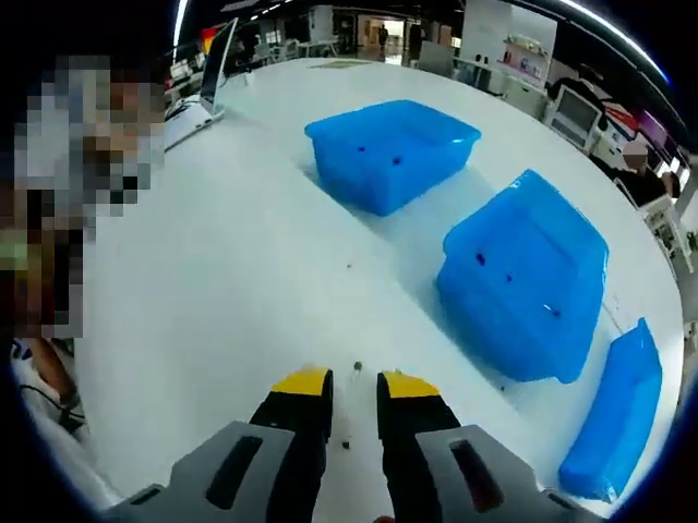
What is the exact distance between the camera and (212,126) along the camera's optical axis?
0.364 meters

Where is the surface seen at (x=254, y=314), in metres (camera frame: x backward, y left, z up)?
(-0.151, 0.070, -0.036)

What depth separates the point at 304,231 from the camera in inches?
7.51

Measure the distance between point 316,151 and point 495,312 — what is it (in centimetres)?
19.6

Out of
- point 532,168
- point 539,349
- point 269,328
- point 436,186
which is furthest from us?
point 532,168

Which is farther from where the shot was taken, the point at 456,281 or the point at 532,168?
the point at 532,168

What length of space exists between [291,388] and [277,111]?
0.464 metres

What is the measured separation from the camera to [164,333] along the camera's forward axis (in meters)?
0.138

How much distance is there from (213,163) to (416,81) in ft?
2.046

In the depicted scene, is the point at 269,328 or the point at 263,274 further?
the point at 263,274

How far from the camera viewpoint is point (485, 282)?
0.338 feet

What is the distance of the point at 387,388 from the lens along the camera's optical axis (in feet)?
0.301

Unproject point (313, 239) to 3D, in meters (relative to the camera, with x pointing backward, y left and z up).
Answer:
(-0.186, 0.033, 0.020)

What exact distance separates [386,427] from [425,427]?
1.6 centimetres

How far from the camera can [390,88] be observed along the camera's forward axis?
0.446 metres

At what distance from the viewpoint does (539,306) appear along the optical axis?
5.61 inches

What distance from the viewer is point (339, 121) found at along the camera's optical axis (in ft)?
0.698

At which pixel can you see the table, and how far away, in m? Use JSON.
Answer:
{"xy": [218, 283], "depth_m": 0.164}
